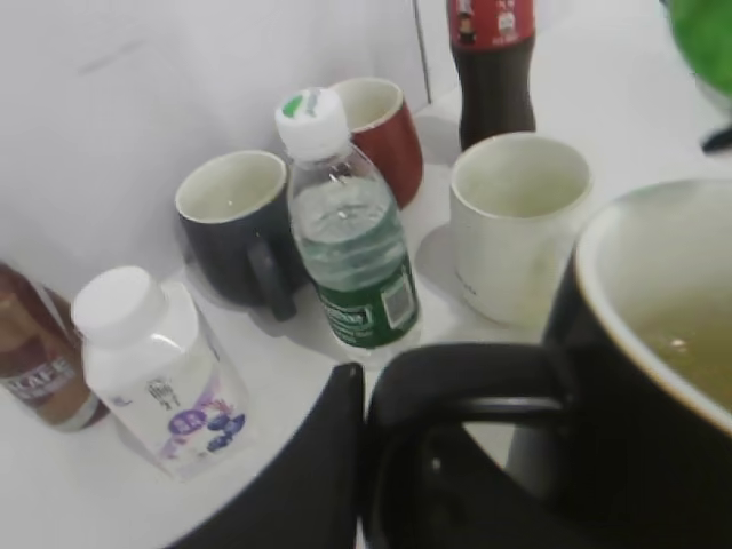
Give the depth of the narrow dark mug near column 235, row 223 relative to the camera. Somewhere near 35.3 centimeters.
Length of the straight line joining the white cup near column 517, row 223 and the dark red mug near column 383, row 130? 14.9 centimeters or so.
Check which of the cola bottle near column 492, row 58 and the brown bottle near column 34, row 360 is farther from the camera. The cola bottle is more distant.
